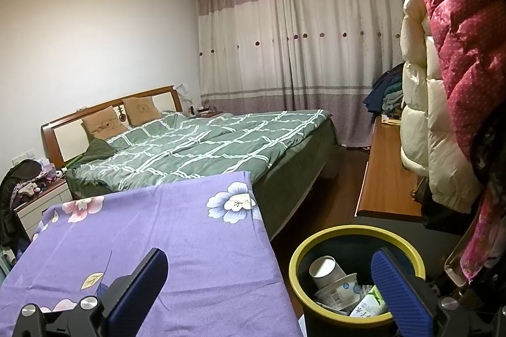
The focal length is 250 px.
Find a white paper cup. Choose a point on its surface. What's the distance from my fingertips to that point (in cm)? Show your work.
Where the fingertips would meet: at (270, 250), depth ~ 12.9 cm
White paper cup: at (326, 270), depth ~ 42.4 cm
Ahead = object depth - fingertip depth = 42.4 - 12.9 = 29.5 cm
Right of the fingertips ~ 10.4 cm
Down from the fingertips ~ 12.4 cm
Straight-line distance = sqrt(ahead**2 + right**2 + down**2) = sqrt(29.5**2 + 10.4**2 + 12.4**2) = 33.6 cm
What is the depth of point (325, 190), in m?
2.14
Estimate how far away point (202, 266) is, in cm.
34.9
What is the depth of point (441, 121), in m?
0.32
